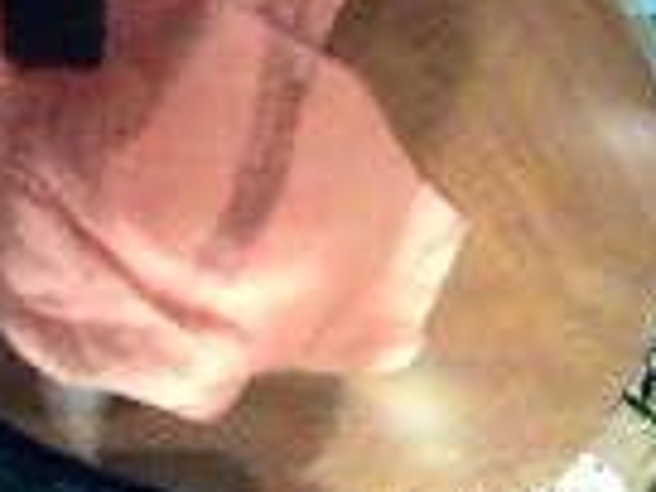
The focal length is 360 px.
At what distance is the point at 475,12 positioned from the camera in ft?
0.680

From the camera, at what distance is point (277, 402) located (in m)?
0.277

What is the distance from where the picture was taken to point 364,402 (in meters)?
0.303

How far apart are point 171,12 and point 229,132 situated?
0.058 m

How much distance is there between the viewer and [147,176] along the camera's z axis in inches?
6.11

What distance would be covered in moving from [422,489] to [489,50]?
46.1cm

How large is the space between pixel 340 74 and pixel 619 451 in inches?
176.98

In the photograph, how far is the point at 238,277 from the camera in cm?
17.6

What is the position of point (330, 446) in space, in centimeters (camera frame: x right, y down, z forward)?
(-0.7, 17.5, 31.0)

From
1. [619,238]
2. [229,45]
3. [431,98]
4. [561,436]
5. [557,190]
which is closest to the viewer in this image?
[229,45]

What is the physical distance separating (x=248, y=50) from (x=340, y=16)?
0.254 ft

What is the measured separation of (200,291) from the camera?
0.176 metres

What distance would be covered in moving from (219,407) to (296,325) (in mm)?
92

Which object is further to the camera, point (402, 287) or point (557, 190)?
point (557, 190)

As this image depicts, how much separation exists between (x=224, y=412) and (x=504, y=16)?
14.24 inches

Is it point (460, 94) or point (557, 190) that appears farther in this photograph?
point (557, 190)

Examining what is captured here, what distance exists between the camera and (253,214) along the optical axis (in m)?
0.172

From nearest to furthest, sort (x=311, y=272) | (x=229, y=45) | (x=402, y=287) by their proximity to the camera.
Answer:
(x=229, y=45) < (x=311, y=272) < (x=402, y=287)

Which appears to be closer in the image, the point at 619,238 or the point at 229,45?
the point at 229,45

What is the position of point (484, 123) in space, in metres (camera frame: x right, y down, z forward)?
(0.114, -0.092, 0.242)

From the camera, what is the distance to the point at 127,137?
147 mm

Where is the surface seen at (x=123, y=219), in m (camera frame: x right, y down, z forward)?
(-0.092, -0.009, 0.159)

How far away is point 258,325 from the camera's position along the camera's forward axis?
191 mm
